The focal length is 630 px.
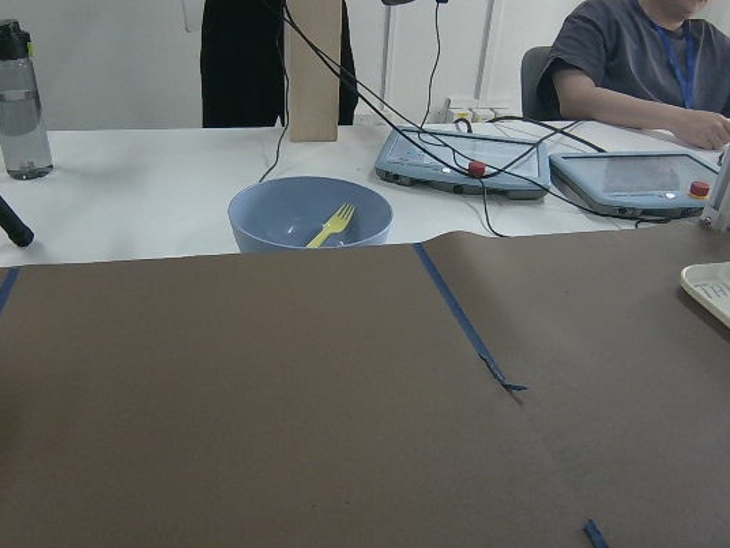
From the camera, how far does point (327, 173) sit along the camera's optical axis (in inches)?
42.73

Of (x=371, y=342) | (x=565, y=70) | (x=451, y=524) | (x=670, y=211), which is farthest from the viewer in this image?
(x=565, y=70)

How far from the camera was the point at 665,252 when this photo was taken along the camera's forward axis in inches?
27.62

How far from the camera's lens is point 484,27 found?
98.97 inches

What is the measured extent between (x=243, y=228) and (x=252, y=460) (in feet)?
1.234

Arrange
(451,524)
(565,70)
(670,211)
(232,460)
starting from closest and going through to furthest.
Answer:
(451,524) → (232,460) → (670,211) → (565,70)

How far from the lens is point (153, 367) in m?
0.491

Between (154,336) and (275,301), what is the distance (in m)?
0.109

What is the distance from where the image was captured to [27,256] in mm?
803

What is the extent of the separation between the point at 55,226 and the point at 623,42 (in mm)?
1310

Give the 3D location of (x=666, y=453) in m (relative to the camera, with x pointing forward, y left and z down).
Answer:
(0.449, -0.213, 0.127)

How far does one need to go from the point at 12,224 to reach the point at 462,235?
55.9cm

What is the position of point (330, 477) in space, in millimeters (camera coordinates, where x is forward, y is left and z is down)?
(414, 23, 132)

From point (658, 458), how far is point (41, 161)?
0.957 meters

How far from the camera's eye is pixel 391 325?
55.6cm

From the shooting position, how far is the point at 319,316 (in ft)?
1.841

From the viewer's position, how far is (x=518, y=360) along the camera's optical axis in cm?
52.7

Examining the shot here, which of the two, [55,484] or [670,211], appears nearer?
[55,484]

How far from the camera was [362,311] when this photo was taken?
1.874 ft

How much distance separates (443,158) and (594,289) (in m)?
0.521

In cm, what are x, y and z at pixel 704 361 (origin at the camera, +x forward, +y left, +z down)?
(54.1, -29.0, 7.5)

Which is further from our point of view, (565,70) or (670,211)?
(565,70)

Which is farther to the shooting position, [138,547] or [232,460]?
[232,460]
